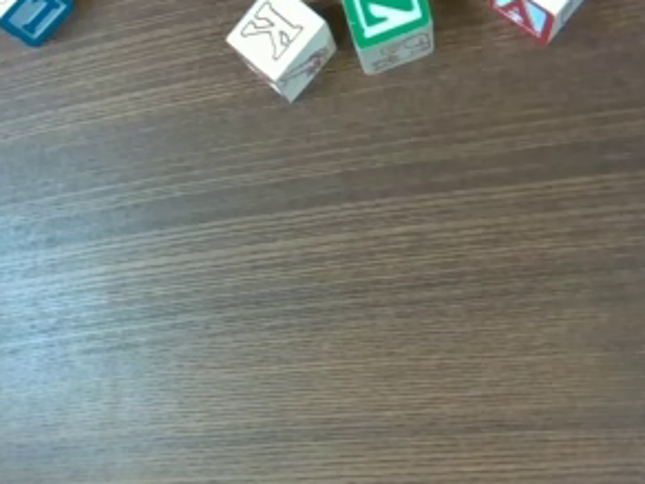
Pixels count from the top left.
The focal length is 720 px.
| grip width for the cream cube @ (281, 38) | 0.039 m |
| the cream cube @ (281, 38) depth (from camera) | 0.280 m |
